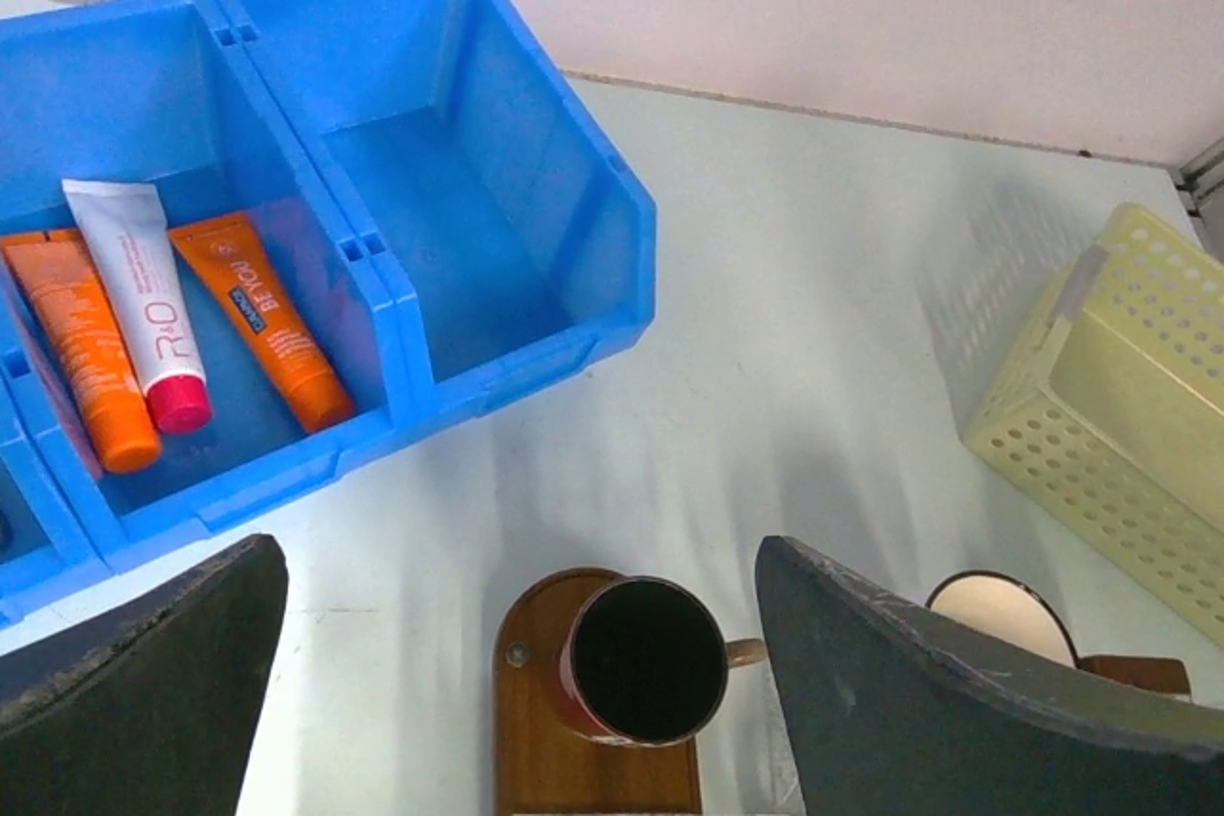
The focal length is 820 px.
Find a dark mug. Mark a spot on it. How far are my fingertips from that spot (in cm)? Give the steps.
Where the fingertips would meet: pixel (517, 564), depth ≈ 14.9 cm
Dark mug: pixel (647, 658), depth ≈ 35.9 cm
Forward = object depth - fingertip depth = 35.9 - 14.9 = 21.0 cm
Right of the fingertips ≈ 5.4 cm
Down from the fingertips ≈ 6.9 cm
Straight-line distance = √(forward² + right² + down²) = √(21.0² + 5.4² + 6.9²) = 22.8 cm
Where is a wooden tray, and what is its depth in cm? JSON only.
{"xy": [542, 763], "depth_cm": 38.5}
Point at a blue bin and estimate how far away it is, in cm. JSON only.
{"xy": [513, 372], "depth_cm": 43.7}
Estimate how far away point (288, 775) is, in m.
0.38
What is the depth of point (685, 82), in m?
0.64
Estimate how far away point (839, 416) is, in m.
0.54
